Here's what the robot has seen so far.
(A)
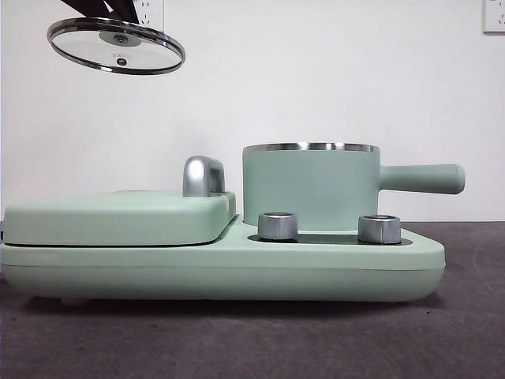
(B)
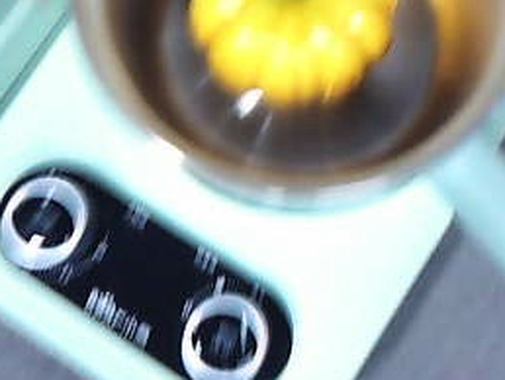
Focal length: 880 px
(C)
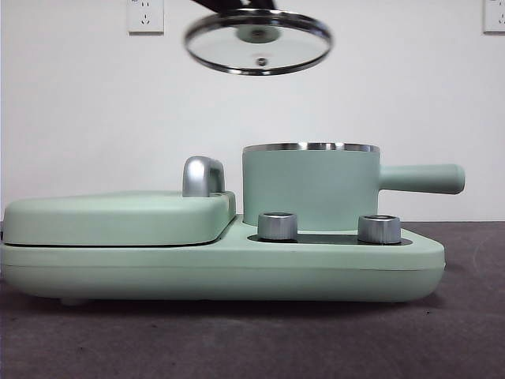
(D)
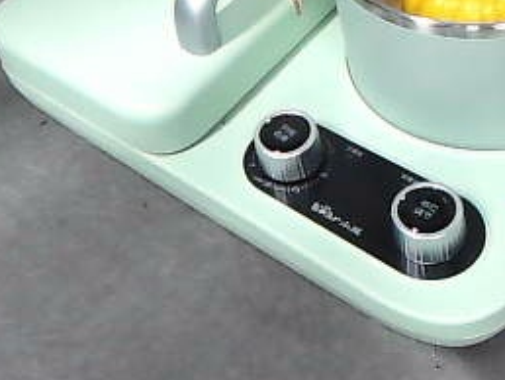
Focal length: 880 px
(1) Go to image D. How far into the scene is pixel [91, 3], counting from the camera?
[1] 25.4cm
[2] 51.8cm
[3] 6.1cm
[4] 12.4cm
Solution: [2] 51.8cm
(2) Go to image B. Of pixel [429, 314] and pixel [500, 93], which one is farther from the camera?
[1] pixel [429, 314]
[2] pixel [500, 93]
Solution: [1] pixel [429, 314]
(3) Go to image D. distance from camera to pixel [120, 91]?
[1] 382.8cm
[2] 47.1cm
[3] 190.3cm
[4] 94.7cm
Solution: [2] 47.1cm
